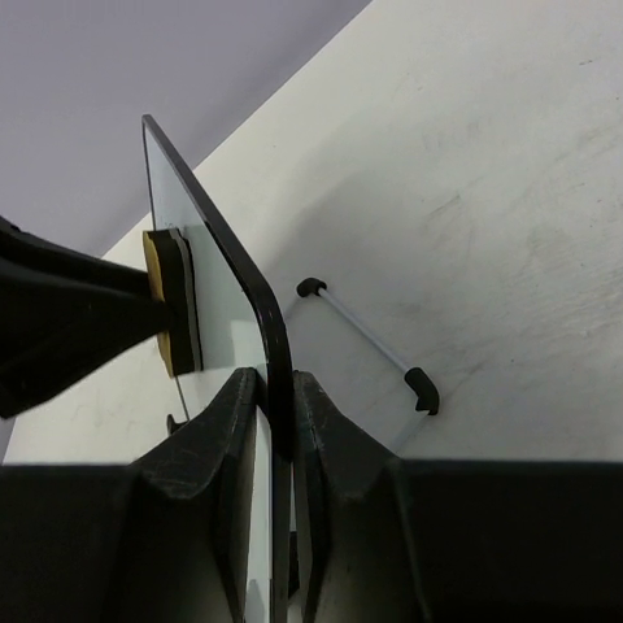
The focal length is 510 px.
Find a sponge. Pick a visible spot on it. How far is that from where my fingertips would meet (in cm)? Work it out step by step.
Where the fingertips would meet: pixel (264, 374), depth: about 14.9 cm
Sponge: pixel (169, 265), depth: about 23.3 cm
Ahead = object depth - fingertip depth = 23.3 - 14.9 = 8.4 cm
Right of the fingertips: about -4.5 cm
Down from the fingertips: about -3.9 cm
Total distance = sqrt(ahead^2 + right^2 + down^2) = sqrt(8.4^2 + (-4.5)^2 + (-3.9)^2) = 10.3 cm
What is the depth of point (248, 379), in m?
0.133
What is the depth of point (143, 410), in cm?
51.9
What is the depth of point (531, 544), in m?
0.031
